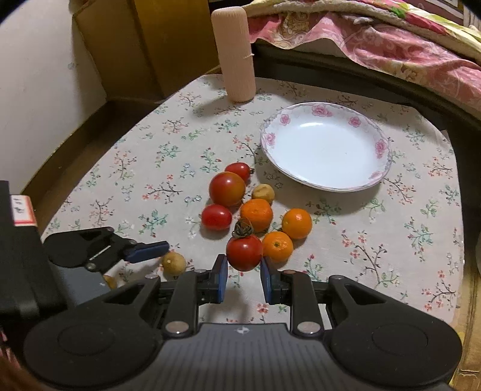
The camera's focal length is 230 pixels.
Operator: To grasp the cherry tomato located at (216,217), what opening width is needed? Tell me briefly.
Robot: Around 33 mm across.
Operator: Which is at a greater distance from the camera, the plate or the cherry tomato located at (216,217)? Answer in a sentence.
Robot: The plate lies farther out.
